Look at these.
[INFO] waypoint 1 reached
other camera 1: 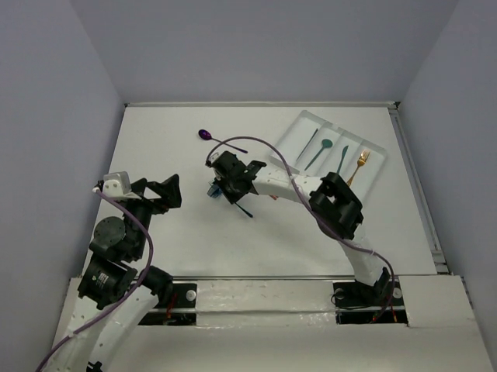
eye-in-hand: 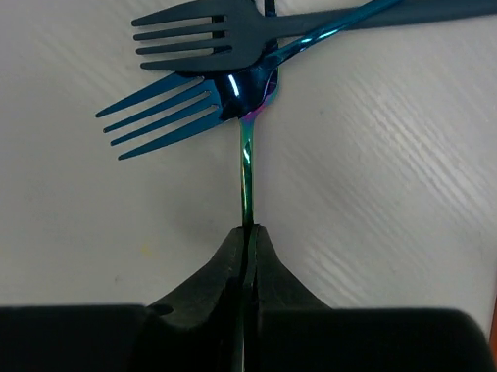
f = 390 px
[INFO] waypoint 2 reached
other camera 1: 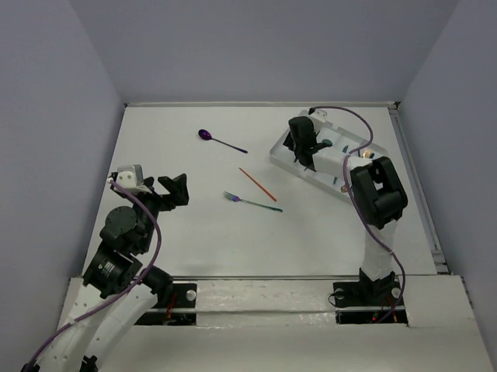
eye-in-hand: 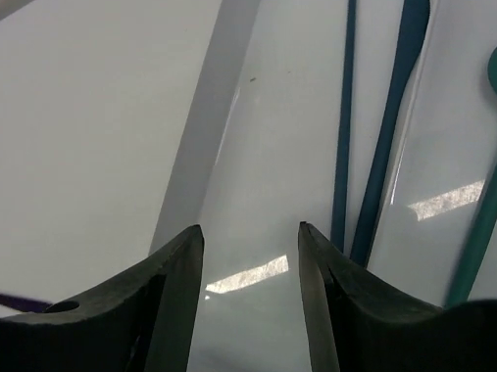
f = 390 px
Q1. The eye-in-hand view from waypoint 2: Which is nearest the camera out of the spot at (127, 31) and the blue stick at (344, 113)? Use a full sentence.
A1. Comparing how far the spot at (127, 31) and the blue stick at (344, 113) are from the camera, the nearer is the blue stick at (344, 113).

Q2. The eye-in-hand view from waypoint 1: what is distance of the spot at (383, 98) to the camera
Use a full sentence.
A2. Measured from the camera, the spot at (383, 98) is 5.8 inches away.

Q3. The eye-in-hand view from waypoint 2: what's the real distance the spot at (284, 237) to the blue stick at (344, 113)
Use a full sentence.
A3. The spot at (284, 237) and the blue stick at (344, 113) sit about 2.9 inches from each other.

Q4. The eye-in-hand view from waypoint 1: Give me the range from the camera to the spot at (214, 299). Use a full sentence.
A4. The scene depth at the spot at (214, 299) is 3.1 inches.

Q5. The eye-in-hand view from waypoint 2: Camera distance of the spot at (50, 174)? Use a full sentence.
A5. The camera sees the spot at (50, 174) at a depth of 10.9 inches.

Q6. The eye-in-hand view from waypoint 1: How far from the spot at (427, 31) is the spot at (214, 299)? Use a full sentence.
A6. The distance separating the spot at (214, 299) and the spot at (427, 31) is roughly 4.9 inches.

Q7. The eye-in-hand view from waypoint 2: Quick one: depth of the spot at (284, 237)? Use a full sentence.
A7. The spot at (284, 237) appears at a camera distance of 8.3 inches.

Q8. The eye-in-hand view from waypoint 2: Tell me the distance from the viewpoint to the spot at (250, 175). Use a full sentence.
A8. Seen from the camera, the spot at (250, 175) lies at a depth of 8.7 inches.

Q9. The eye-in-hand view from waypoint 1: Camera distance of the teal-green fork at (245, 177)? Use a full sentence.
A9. The depth of the teal-green fork at (245, 177) is 6.2 inches.

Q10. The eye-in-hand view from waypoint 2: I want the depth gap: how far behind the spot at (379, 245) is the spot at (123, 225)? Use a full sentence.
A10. Seen from the camera, the spot at (123, 225) lies further off than the spot at (379, 245) by about 2.3 inches.

